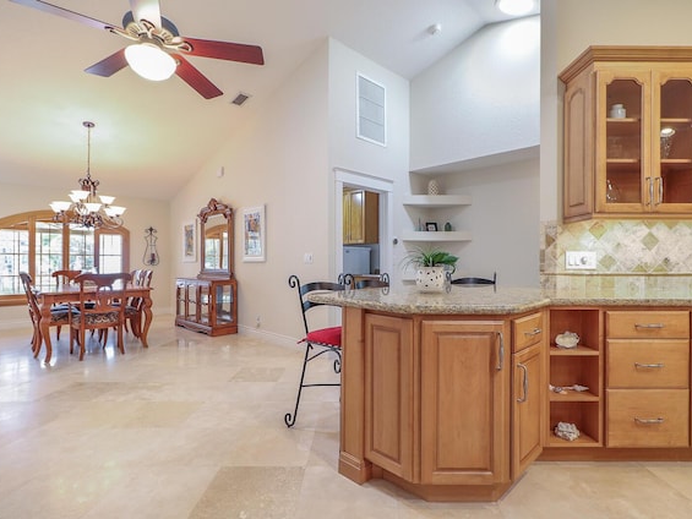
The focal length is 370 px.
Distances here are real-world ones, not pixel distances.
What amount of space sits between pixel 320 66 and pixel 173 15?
1469 mm

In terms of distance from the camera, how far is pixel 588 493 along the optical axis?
1.67 m

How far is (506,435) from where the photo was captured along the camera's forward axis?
1.57 metres

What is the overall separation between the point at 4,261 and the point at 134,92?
3.76 meters

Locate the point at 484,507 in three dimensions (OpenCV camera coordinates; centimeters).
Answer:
(60, 107, 160)

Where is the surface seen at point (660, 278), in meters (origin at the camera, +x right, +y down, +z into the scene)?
(2.08, 0.13, 2.41)

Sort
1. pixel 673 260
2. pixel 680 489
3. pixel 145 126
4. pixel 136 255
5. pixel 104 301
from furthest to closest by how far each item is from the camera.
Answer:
pixel 136 255 > pixel 145 126 > pixel 104 301 > pixel 673 260 > pixel 680 489

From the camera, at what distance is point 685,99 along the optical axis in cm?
223

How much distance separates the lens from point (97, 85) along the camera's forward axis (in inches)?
161

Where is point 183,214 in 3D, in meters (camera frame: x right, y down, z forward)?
(-3.03, -0.83, 7.00)

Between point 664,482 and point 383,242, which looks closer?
point 664,482

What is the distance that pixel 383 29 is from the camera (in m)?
4.00

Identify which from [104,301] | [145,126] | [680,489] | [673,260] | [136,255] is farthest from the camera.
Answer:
[136,255]

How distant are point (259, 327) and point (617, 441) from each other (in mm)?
4042

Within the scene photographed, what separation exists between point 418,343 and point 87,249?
695 cm

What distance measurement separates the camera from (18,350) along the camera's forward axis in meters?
4.44

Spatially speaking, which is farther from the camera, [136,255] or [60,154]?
[136,255]

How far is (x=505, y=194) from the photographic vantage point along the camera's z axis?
473cm

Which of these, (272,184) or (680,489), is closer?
(680,489)

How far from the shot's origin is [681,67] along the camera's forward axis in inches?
86.3

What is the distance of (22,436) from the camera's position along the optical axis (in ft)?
7.45

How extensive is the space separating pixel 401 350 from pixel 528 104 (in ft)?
11.9

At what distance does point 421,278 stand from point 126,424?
2.10 m
